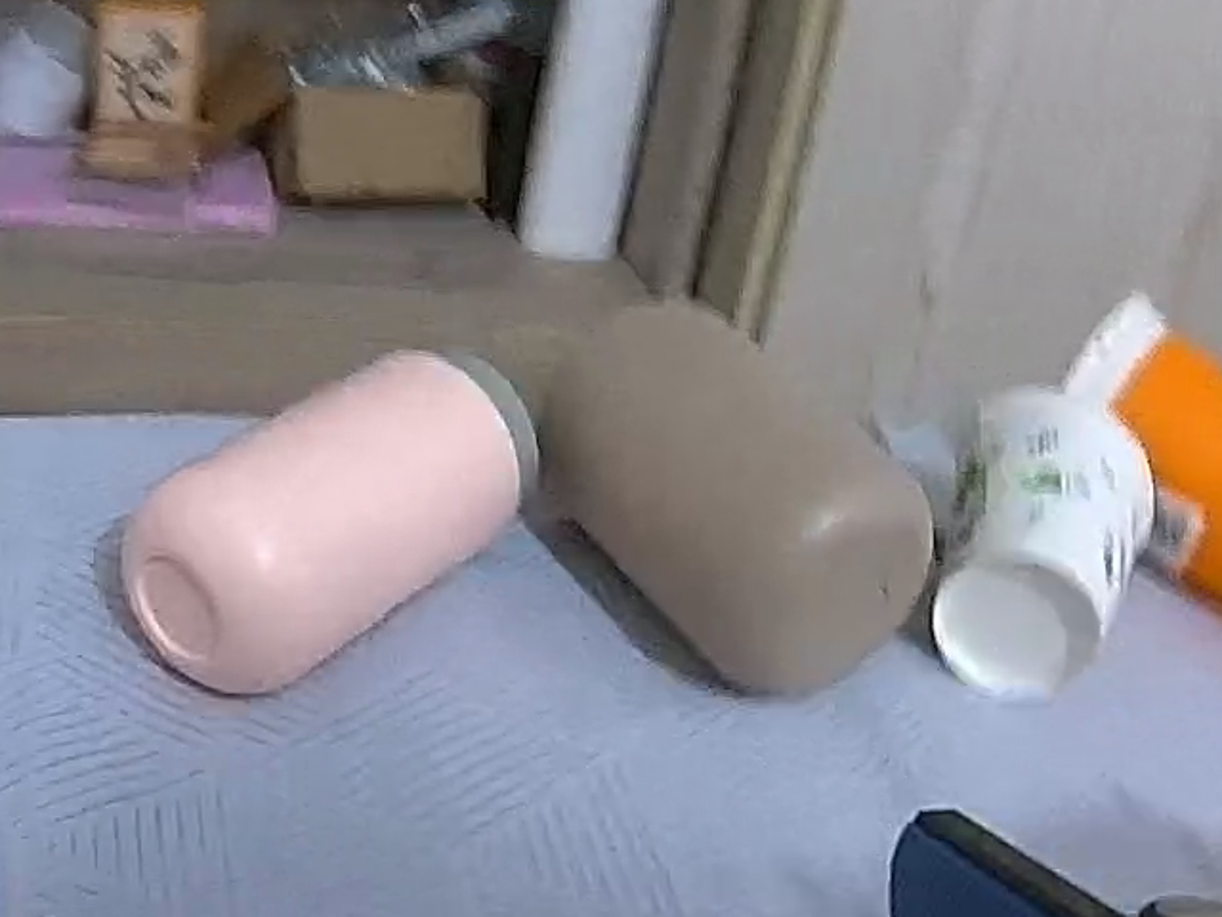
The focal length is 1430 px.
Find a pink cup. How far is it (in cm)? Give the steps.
Pixel: (386, 478)
Edge pixels: (145, 637), (512, 392)
Span in the image = √((512 − 145)² + (637 − 392)²) = 441 px
Physical span ≈ 12.1 cm
Depth = focal length × physical span / span in the image = 1430 × 12.1 / 441 = 39.2 cm
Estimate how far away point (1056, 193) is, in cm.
73.5
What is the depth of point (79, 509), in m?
0.413
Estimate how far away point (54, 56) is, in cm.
85.0
